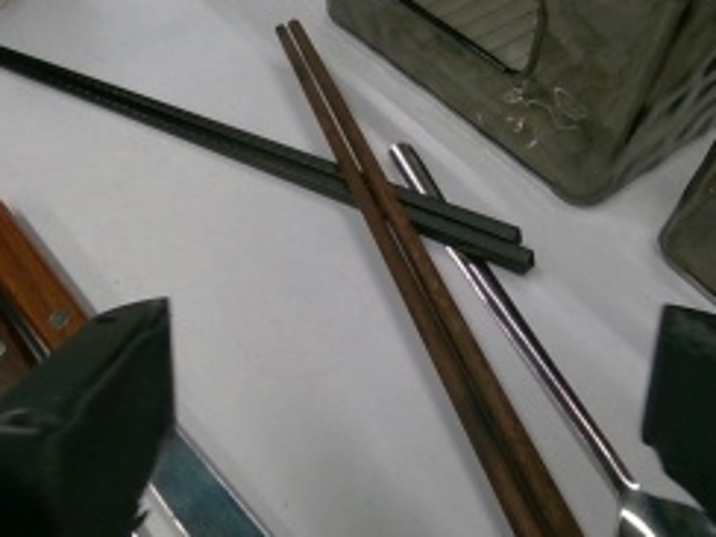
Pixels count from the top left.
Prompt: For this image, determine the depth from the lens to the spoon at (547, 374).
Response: 17.5 cm

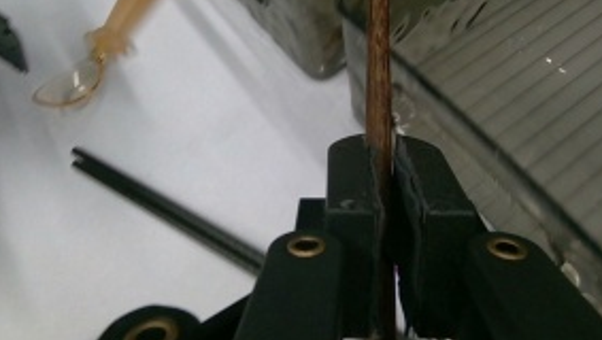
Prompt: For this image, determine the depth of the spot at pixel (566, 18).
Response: 23.9 cm

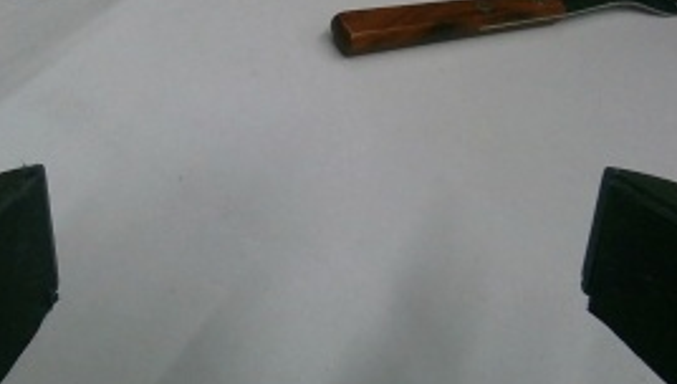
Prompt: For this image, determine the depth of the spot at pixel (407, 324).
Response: 14.6 cm

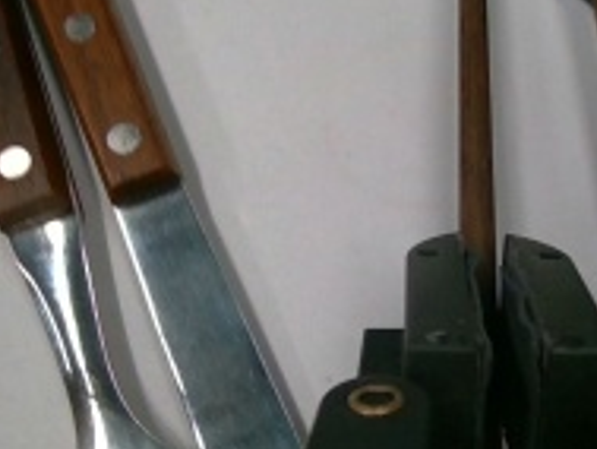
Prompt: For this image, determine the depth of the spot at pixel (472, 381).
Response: 7.0 cm

